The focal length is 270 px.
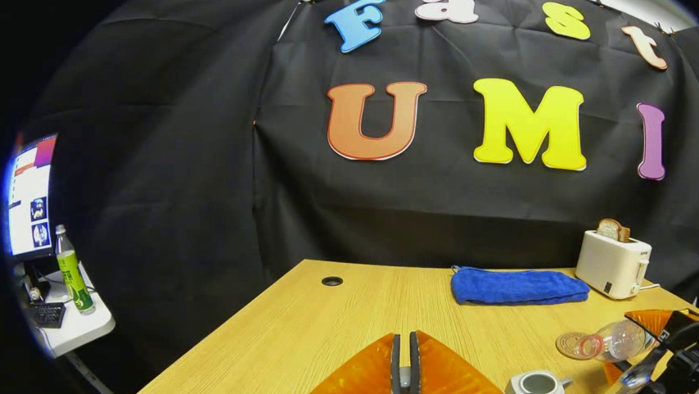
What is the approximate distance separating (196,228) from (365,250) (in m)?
0.51

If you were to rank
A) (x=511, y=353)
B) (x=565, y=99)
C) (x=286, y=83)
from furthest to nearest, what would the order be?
(x=286, y=83)
(x=565, y=99)
(x=511, y=353)

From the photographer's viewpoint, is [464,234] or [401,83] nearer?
[464,234]

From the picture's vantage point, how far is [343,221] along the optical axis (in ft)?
2.54

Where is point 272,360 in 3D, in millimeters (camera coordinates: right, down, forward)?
(-128, 258, 301)

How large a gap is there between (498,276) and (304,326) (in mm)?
470

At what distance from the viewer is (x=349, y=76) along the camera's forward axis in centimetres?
78.9

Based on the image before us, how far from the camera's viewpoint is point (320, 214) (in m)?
0.80

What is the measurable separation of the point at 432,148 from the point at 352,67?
0.42 metres

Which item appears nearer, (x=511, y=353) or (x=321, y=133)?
(x=511, y=353)

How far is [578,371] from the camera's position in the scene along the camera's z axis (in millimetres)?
180

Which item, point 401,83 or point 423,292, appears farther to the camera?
point 401,83

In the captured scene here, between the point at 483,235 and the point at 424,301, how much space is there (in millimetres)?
290

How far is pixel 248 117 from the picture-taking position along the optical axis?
2.644ft

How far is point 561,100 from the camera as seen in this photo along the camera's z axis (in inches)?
20.95

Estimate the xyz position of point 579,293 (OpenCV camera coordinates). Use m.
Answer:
(0.508, 0.237, 0.380)

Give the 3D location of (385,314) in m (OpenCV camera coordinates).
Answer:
(0.062, 0.253, 0.451)

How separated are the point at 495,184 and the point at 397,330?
499 millimetres

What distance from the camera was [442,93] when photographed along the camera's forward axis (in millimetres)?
691

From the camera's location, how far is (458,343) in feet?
1.09

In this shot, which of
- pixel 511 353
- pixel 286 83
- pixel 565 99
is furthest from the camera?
pixel 286 83

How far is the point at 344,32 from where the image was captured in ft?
2.65

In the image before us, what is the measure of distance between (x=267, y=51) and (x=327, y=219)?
0.77 meters
